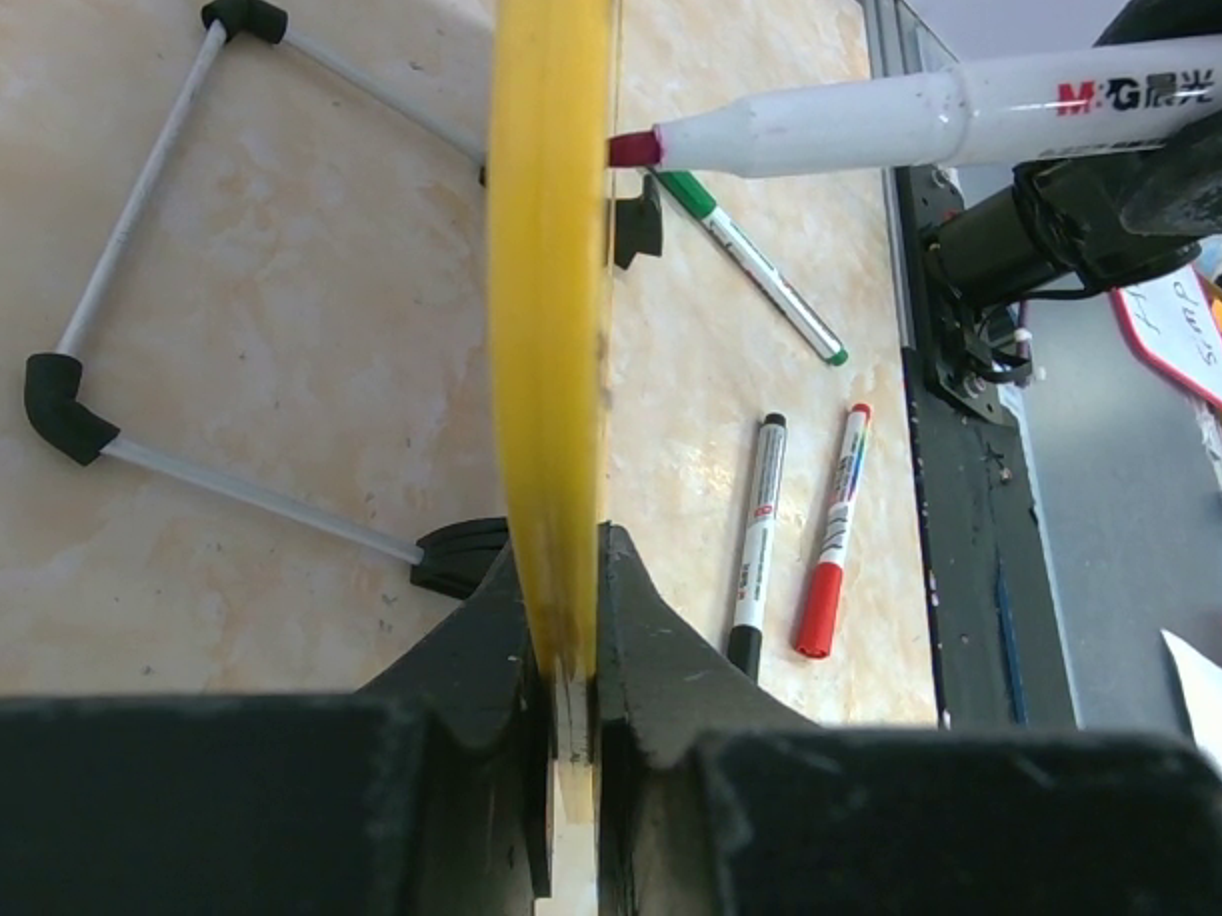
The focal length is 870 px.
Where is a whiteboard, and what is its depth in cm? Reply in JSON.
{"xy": [1171, 331], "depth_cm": 84.6}
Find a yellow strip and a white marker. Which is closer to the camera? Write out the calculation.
Yellow strip: pixel (553, 75), depth ≈ 6.0 cm
White marker: pixel (1089, 101), depth ≈ 8.4 cm
Depths: 6.0 < 8.4
Closer to the camera: yellow strip
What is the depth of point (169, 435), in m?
0.207
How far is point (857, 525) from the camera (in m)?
0.388
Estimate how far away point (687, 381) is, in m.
0.346
